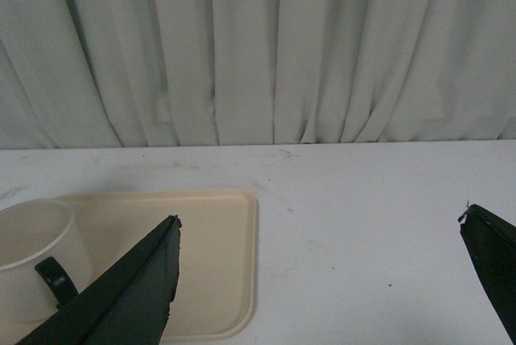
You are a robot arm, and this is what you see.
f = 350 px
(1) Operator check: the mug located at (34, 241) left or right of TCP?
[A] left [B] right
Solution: A
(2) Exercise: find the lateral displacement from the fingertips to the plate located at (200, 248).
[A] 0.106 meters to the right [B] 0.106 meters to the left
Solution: B
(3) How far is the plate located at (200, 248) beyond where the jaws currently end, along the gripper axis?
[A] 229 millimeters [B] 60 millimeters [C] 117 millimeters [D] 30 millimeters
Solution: A
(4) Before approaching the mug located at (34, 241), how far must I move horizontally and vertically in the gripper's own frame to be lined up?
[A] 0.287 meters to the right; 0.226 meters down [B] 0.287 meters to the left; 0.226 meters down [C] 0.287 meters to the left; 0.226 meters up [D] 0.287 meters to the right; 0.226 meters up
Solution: B
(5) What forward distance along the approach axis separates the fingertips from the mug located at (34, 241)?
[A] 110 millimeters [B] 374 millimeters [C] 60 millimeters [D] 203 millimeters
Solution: D
